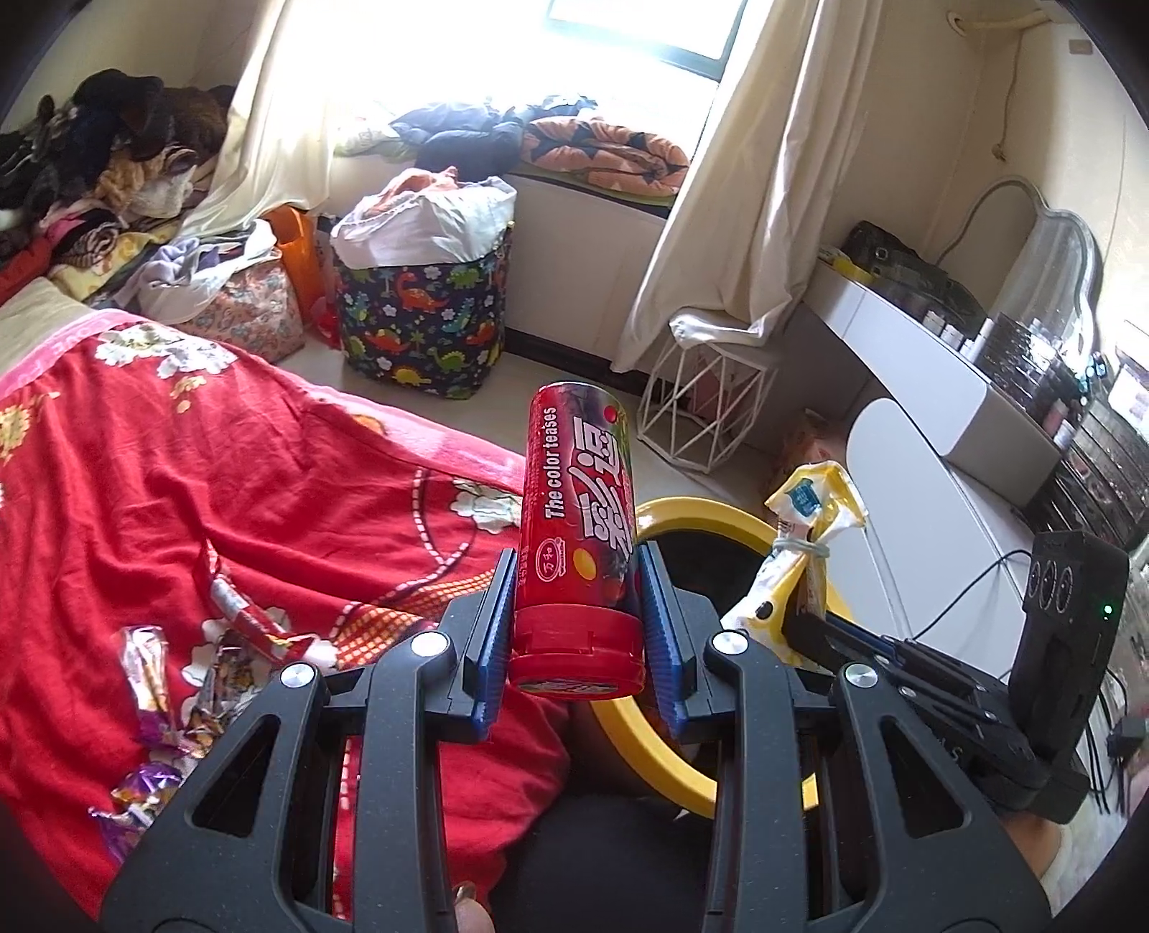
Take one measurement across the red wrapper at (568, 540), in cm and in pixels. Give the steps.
Actual size ≈ 2.9 cm
Edge pixels: (520, 540), (633, 540)
Size in the image = 633 - 520 = 113 px
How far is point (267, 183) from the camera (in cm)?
104.0
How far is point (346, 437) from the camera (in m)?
0.317
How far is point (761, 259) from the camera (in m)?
1.018
